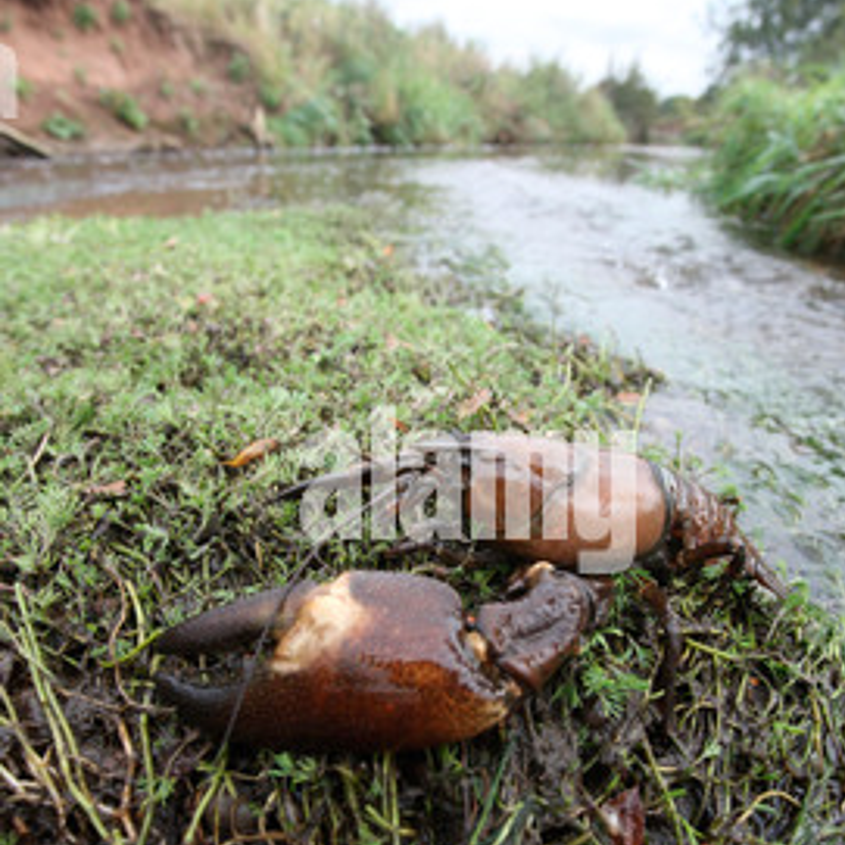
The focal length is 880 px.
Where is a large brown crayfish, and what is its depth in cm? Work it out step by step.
Position in the image: (425, 628)
Edge pixels: (188, 715), (706, 491)
Size in the image = sqrt((706 - 188)^2 + (715 - 491)^2) = 564 px
Physical size ≈ 11.3 cm
Distance = focal length * physical size / size in the image = 880 * 11.3 / 564 = 17.6 cm
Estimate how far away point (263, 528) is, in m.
0.227
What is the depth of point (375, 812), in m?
0.175
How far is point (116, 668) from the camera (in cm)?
19.5
